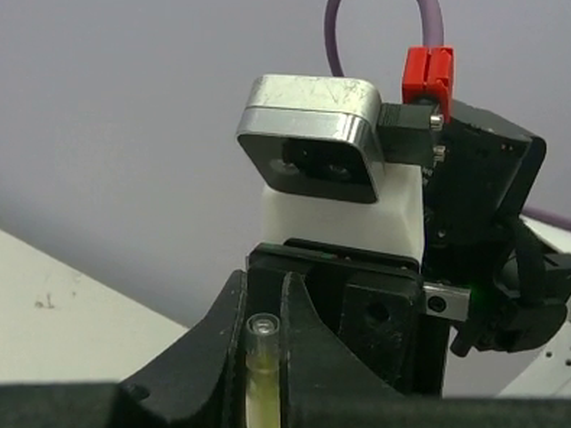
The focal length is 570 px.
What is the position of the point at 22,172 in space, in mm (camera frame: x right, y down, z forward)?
(-401, -63, 863)

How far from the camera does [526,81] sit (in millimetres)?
647

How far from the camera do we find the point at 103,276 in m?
0.87

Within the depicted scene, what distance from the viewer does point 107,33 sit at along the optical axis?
76.6 cm

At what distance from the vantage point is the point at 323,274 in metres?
0.19

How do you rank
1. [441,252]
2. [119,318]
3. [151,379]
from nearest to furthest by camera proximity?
[151,379]
[441,252]
[119,318]

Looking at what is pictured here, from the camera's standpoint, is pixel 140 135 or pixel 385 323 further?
pixel 140 135

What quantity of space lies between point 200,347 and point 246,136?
0.09 m

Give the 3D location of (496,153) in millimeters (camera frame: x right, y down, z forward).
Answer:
(89, -25, 235)

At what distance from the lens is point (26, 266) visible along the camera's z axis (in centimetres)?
78.7

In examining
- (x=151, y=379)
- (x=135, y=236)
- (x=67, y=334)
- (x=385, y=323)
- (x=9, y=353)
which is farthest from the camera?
(x=135, y=236)

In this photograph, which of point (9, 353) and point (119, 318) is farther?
point (119, 318)

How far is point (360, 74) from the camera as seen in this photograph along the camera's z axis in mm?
692

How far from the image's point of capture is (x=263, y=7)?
27.68 inches

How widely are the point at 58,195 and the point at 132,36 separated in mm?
270

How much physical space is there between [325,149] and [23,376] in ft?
1.88

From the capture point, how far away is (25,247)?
0.82 meters

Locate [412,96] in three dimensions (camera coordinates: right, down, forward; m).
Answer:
(0.039, -0.037, 0.175)

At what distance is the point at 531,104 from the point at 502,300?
1.462 feet

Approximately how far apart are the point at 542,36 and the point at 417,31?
14.0 centimetres

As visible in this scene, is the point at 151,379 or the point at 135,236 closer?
the point at 151,379

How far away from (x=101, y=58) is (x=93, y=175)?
0.554 ft

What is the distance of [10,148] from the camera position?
0.86 meters
